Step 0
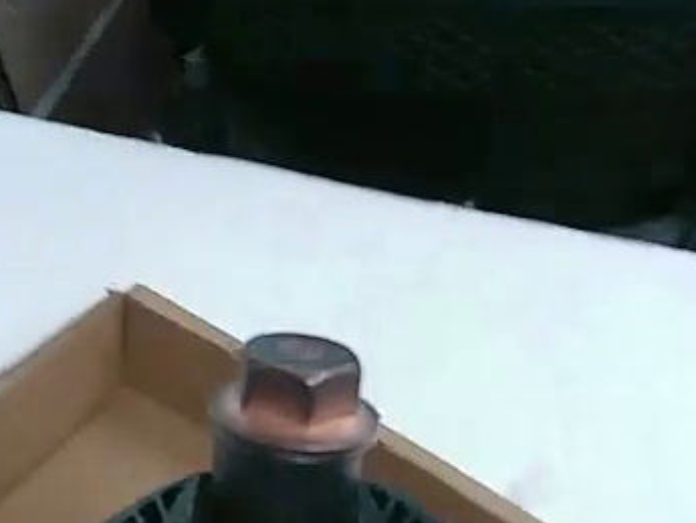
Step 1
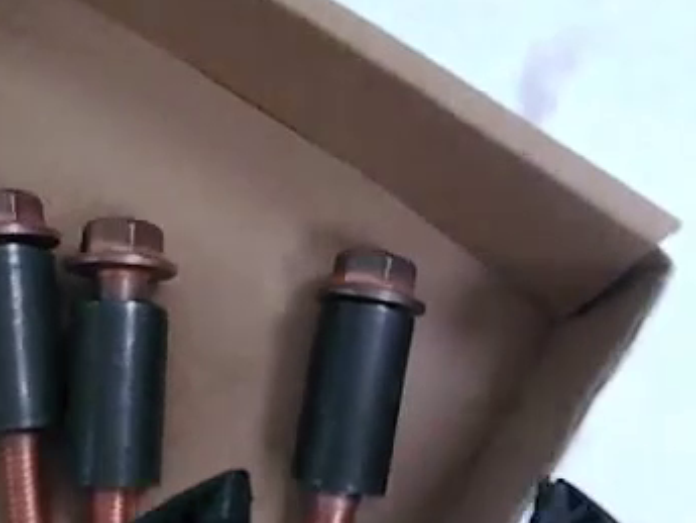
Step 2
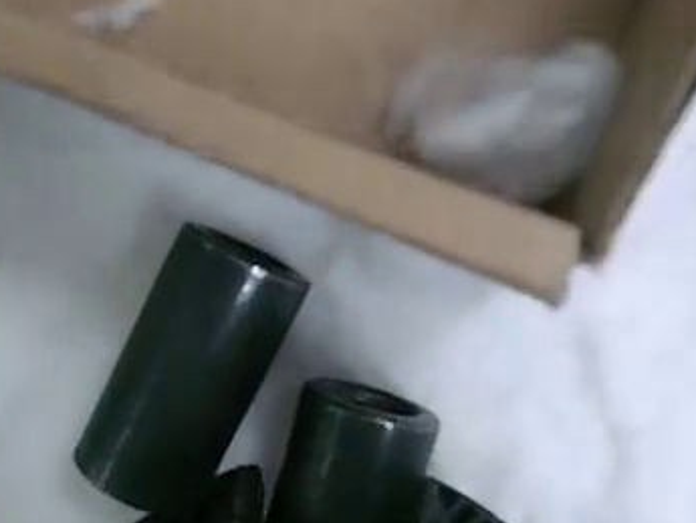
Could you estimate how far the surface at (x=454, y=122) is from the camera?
Roughly 11.7 cm
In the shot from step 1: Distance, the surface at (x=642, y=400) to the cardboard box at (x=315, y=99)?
Roughly 8.0 cm
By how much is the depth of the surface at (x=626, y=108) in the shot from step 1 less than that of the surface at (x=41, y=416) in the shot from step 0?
5.2 cm
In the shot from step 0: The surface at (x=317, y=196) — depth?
Roughly 35.3 cm
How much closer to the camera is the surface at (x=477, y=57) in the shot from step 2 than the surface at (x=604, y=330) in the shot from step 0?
18.2 cm
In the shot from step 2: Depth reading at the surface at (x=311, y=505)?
Roughly 11.3 cm
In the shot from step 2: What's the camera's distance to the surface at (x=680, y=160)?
Roughly 13.0 cm
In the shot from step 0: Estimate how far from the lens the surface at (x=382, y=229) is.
Roughly 34.1 cm
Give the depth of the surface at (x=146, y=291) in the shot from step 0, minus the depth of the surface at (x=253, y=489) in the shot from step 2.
12.6 cm
